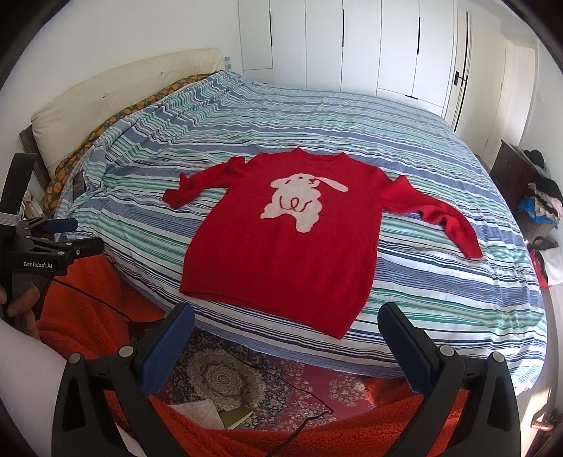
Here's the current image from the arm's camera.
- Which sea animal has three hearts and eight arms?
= An octopus
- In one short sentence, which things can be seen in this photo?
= A bed with a striped cover, a piece of clothing, a pillow or cushion, white cupboard doors, a patterned floor covering, cables and dark gripper parts are in view.
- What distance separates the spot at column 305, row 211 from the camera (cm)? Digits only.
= 44
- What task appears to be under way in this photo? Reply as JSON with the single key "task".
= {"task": "laying out or folding a garment on a bed"}
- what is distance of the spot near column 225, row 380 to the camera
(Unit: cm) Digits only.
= 62
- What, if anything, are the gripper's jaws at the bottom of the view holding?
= Nothing
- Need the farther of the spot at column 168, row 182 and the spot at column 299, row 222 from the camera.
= spot at column 168, row 182
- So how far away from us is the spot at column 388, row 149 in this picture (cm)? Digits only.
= 65
